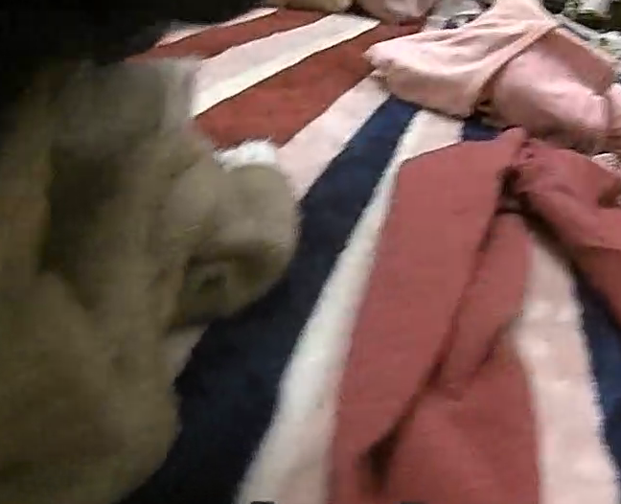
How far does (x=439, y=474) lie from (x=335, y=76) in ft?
1.576

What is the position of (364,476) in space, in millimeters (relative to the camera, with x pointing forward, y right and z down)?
(130, 13, 52)

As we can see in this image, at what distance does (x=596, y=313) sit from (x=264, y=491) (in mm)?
173

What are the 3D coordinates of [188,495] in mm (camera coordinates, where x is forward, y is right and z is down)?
(128, -30, 57)

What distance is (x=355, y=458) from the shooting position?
0.439 ft

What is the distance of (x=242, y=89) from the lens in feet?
1.524

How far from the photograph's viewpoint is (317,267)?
0.751ft

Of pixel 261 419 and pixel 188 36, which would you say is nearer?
pixel 261 419

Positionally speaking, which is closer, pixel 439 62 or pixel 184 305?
pixel 184 305

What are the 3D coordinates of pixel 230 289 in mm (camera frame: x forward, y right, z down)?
(189, -26, 12)

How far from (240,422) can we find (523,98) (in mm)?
414

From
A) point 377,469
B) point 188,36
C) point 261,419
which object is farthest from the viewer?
point 188,36

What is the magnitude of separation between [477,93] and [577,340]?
1.030 feet

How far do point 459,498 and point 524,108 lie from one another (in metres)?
0.421

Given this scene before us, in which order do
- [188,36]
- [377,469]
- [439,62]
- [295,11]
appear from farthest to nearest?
[295,11]
[188,36]
[439,62]
[377,469]

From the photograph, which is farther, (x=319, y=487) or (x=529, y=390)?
(x=529, y=390)

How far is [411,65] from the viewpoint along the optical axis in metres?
0.497

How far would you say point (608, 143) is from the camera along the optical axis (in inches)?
19.91

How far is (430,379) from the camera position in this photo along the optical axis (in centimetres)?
15.4

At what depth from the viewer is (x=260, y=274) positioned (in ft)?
0.653

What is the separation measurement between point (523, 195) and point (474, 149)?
1.39 inches

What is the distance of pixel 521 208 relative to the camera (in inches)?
11.32

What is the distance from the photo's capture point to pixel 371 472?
13.1 cm
